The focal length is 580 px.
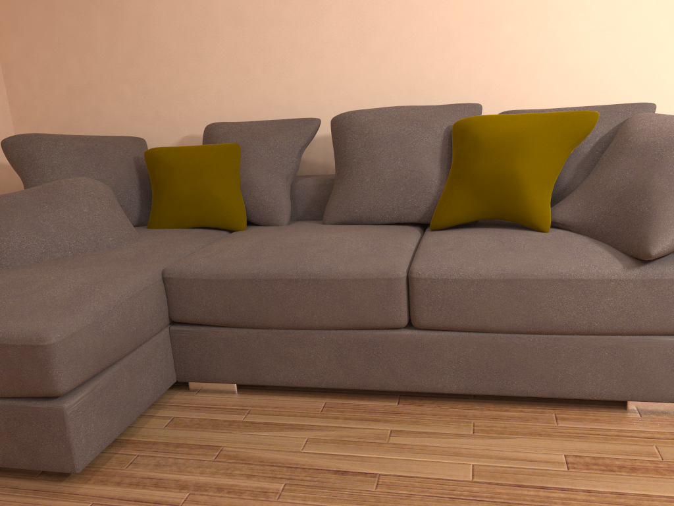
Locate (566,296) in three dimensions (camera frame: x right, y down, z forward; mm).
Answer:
(785, 148, 1998)

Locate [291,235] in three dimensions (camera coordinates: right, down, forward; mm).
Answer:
(-204, -79, 2636)

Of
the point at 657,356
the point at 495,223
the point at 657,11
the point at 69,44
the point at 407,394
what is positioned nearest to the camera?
the point at 657,356

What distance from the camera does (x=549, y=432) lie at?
2.00 m

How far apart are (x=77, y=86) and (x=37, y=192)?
4.80 ft

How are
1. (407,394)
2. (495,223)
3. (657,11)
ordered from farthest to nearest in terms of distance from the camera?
(657,11), (495,223), (407,394)

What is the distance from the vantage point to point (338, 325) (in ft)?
7.31

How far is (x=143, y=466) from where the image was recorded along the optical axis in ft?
6.51

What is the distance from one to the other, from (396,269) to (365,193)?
77 centimetres

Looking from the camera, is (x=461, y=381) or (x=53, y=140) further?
(x=53, y=140)

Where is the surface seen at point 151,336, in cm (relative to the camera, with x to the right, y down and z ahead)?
(-73, 33, 229)

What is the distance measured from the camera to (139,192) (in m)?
3.25

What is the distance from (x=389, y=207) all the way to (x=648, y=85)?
5.11 ft

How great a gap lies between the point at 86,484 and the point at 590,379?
1748mm

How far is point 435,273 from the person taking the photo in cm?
210

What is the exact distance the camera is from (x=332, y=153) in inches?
140

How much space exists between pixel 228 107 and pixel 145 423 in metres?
2.07

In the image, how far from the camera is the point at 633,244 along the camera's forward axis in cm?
199

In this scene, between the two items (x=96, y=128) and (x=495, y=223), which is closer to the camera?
(x=495, y=223)

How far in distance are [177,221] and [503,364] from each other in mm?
1787

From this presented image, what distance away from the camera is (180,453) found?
204cm

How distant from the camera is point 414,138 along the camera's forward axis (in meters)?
2.78

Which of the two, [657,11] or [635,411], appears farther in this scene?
[657,11]
